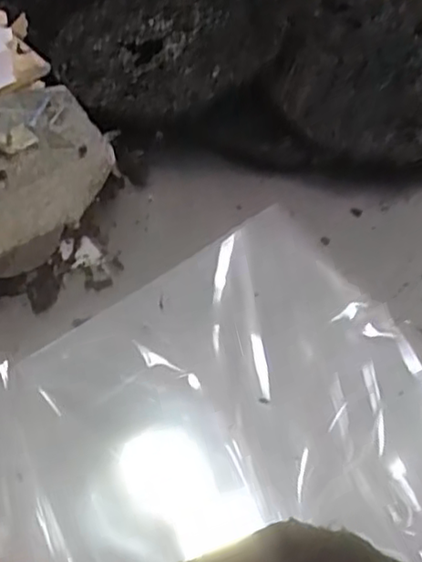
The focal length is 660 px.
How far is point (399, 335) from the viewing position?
433mm

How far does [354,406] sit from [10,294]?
243 millimetres

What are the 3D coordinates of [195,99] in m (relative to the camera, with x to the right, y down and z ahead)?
(-0.012, -0.139, 0.519)

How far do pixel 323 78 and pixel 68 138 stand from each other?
0.21m

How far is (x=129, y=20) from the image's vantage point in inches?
23.20

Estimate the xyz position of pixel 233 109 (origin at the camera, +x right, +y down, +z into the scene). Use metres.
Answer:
(0.017, -0.130, 0.514)

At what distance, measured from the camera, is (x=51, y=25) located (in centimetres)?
61.2

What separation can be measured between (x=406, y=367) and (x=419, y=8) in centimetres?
33.0

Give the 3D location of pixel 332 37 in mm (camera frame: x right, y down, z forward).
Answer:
(100, -200, 563)

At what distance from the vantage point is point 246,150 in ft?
1.69

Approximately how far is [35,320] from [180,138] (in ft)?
0.59

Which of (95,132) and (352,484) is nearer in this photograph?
(352,484)

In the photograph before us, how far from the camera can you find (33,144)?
1.630 feet

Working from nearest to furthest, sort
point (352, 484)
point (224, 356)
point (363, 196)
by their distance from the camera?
point (352, 484) → point (224, 356) → point (363, 196)

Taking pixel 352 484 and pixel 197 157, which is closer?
pixel 352 484

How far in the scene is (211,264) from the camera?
1.516 ft

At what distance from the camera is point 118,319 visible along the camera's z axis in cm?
44.3

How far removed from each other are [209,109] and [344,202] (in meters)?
0.12

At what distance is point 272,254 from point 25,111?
0.737 ft

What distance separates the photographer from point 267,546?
312mm

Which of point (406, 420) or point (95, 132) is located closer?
point (406, 420)

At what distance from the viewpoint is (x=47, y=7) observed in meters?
0.65

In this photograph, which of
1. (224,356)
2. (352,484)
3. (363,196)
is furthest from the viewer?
(363,196)
